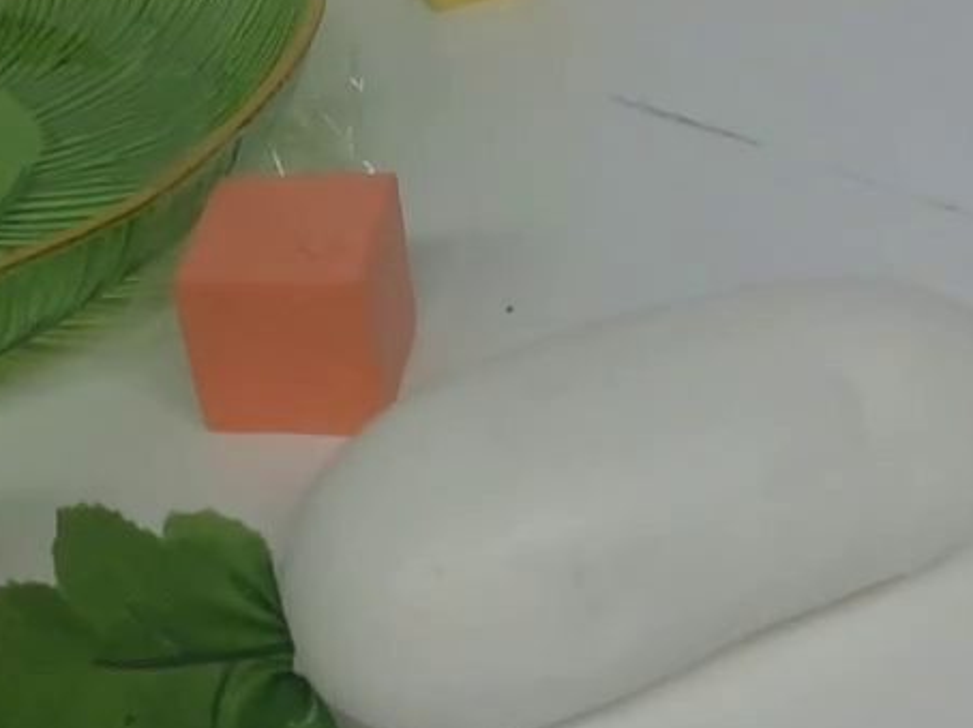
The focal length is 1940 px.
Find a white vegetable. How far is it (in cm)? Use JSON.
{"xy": [661, 497], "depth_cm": 28.9}
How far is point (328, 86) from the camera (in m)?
0.472
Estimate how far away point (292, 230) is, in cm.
35.7
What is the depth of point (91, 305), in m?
0.410
